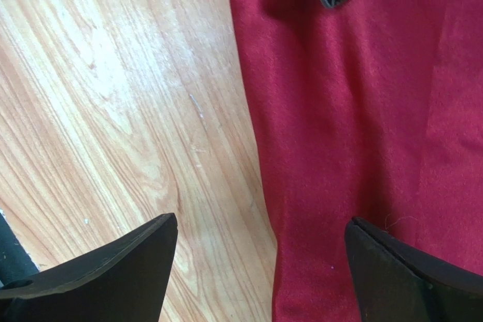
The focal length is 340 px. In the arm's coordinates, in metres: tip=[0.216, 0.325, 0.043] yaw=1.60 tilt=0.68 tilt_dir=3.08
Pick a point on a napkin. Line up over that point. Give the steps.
Napkin: pixel (431, 140)
Going straight down, the gripper lands at: (255, 206)
Error right in the image ≈ 0.092 m
Error up in the image ≈ 0.034 m
Image right, in the arm's axes = (cos(yaw), sin(yaw)) = (cos(1.60), sin(1.60)) = (-0.029, 1.000)
Image up, in the arm's axes = (-sin(yaw), cos(yaw)) = (-1.000, -0.029)
Move = error right × image right + error up × image up = 0.092 × (-0.029, 1.000) + 0.034 × (-1.000, -0.029) = (-0.037, 0.091) m
New position = tip + move = (0.216, 0.325) + (-0.037, 0.091) = (0.179, 0.416) m
Length of the move = √((-0.037)² + 0.091²) = 0.098 m
Lined up before the move (within 0.02 m)? 0.098 ≥ 0.02, so no
